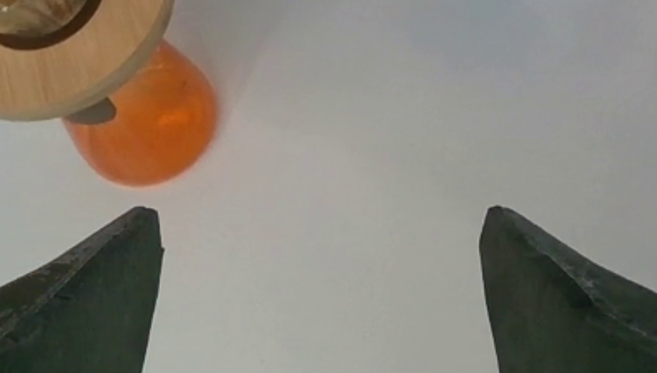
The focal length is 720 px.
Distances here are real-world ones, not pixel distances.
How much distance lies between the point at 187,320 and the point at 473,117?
203mm

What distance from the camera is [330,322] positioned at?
15.61 inches

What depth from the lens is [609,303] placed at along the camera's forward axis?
0.09 m

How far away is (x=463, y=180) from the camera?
0.41m

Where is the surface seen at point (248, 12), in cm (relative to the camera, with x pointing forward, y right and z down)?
(47.4, -5.3, -11.7)

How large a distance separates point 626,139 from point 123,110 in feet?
0.92

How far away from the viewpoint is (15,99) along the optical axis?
1.003 feet

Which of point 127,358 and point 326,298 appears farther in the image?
point 326,298

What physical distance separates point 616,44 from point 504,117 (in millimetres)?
83

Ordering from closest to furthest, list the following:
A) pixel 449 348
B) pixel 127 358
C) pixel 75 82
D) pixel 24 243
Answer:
pixel 127 358, pixel 75 82, pixel 449 348, pixel 24 243

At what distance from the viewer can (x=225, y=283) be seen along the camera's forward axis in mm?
412

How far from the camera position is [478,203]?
407 mm

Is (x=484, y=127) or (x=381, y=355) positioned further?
(x=484, y=127)

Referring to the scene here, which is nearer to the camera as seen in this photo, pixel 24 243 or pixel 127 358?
pixel 127 358

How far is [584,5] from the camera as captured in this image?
0.44m

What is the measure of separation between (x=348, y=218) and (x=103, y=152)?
146 millimetres

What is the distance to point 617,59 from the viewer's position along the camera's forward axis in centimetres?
42.5

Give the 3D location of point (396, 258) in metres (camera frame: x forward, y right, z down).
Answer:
(0.403, 0.038, 0.040)

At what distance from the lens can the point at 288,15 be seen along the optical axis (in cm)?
46.8

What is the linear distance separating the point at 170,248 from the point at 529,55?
24.5cm

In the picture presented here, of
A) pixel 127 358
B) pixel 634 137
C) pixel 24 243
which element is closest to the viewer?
pixel 127 358

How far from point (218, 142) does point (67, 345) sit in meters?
0.35

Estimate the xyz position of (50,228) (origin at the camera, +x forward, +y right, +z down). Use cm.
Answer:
(43.9, -16.9, 2.5)
